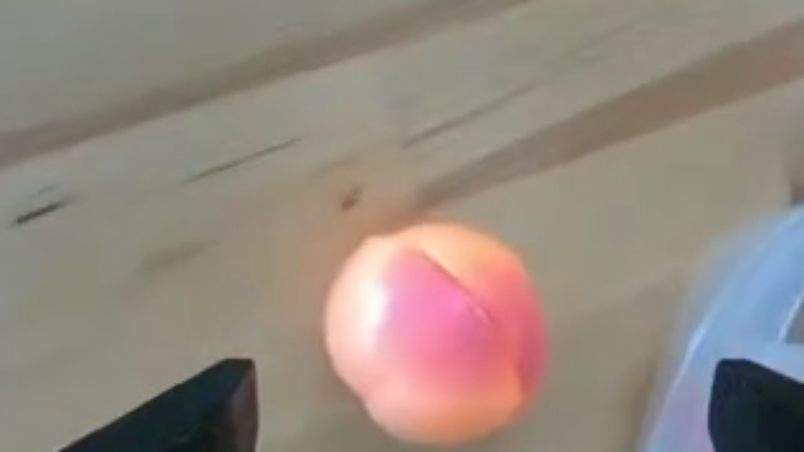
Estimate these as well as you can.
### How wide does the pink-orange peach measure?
roughly 48 millimeters

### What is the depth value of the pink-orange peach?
roughly 178 millimeters

